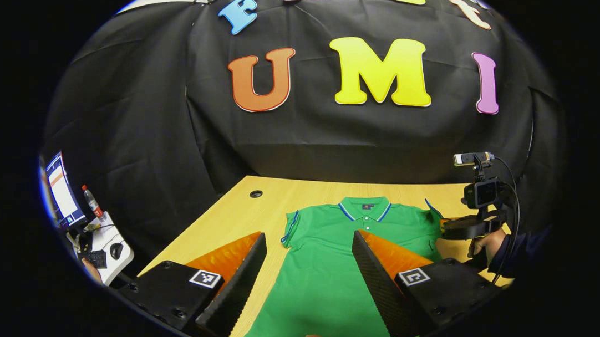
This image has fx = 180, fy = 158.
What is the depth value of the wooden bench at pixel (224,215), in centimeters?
Approximately 55.3 cm
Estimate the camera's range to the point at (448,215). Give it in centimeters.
Approximately 38.9 cm
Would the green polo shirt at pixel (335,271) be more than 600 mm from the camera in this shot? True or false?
False
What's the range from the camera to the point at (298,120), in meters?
Approximately 0.632 m
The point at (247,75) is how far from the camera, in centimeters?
Approximately 60.9 cm
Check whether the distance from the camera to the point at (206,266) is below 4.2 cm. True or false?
False
